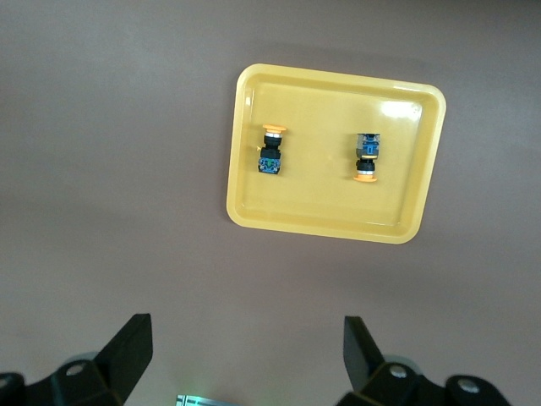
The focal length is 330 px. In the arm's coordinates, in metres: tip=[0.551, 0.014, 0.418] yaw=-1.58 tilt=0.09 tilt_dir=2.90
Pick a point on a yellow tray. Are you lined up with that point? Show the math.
Yellow tray: at (314, 196)
Spot straight below the gripper: (268, 190)
Error right in the image ≈ 0.081 m
Error up in the image ≈ -0.012 m
Image right, in the arm's axes = (cos(yaw), sin(yaw)) = (cos(-1.58), sin(-1.58)) = (-0.009, -1.000)
Image up, in the arm's axes = (-sin(yaw), cos(yaw)) = (1.000, -0.009)
Move = error right * image right + error up * image up = 0.081 * (-0.009, -1.000) + (-0.012) * (1.000, -0.009) = (-0.013, -0.081) m
Goal = tip + move = (0.551, 0.014) + (-0.013, -0.081) = (0.538, -0.067) m
Distance to move = sqrt((-0.013)^2 + (-0.081)^2) = 0.082 m
Lined up (within 0.02 m)? 0.082 >= 0.02, so no
